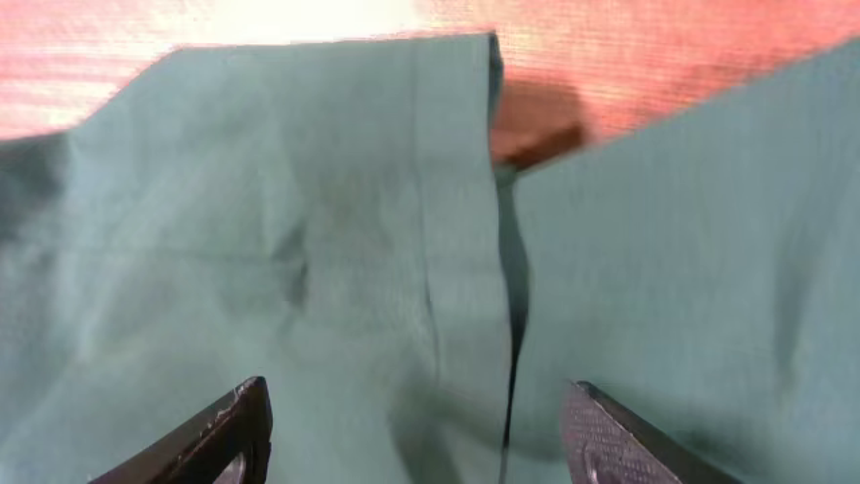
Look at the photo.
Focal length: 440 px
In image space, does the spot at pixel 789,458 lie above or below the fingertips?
Below
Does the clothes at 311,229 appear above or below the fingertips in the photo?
Above
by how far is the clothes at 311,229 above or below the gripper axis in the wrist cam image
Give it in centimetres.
Up: 1.3 centimeters
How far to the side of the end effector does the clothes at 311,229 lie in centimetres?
Left: 4.0 centimeters
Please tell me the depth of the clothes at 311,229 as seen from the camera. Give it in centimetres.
Approx. 14.9 centimeters
